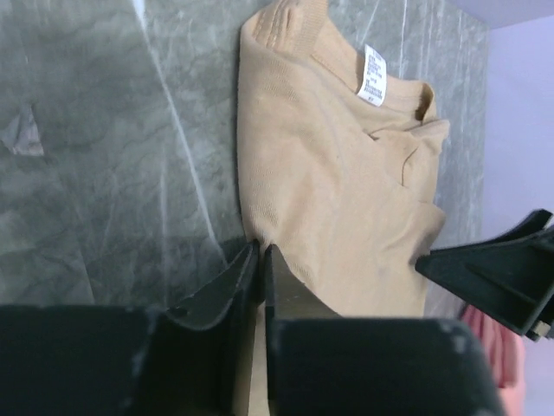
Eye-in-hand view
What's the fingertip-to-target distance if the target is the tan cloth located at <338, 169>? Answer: The tan cloth located at <338, 169> is 2.3 in away.
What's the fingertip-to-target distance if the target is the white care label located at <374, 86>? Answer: The white care label located at <374, 86> is 5.2 in away.
